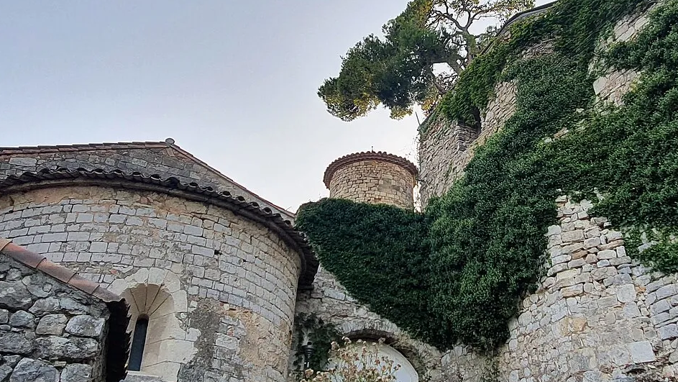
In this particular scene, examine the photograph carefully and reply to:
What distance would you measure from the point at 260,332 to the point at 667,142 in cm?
644

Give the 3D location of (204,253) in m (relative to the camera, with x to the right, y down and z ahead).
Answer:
(-1.96, 0.89, 9.78)

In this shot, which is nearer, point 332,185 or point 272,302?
point 272,302

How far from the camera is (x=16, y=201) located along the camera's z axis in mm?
9911

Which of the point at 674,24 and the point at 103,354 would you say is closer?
the point at 103,354

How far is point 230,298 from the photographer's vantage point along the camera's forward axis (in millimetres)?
9717

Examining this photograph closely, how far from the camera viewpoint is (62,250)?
30.7 ft

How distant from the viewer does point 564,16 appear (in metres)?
12.3

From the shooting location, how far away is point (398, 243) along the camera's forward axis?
14.0 m

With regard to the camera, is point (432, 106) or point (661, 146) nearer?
point (661, 146)

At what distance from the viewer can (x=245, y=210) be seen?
10302 mm

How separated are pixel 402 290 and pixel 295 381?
3310 millimetres

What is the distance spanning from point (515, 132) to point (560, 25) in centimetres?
252

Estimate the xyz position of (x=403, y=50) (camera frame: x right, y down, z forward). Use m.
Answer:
(2.31, -4.96, 22.26)

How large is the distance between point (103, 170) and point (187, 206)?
4.29ft

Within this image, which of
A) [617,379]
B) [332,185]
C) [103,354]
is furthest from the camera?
[332,185]

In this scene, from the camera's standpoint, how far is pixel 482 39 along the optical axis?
70.6 feet

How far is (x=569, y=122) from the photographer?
1090 cm

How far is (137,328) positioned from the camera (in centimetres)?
941

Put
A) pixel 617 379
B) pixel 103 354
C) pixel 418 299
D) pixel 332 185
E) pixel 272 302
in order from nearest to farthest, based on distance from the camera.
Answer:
1. pixel 103 354
2. pixel 617 379
3. pixel 272 302
4. pixel 418 299
5. pixel 332 185

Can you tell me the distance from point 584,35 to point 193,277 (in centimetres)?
808

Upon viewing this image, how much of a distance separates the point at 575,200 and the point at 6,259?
7.86 metres

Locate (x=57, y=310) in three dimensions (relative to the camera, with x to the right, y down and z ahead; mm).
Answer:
(-2264, 948, 5473)
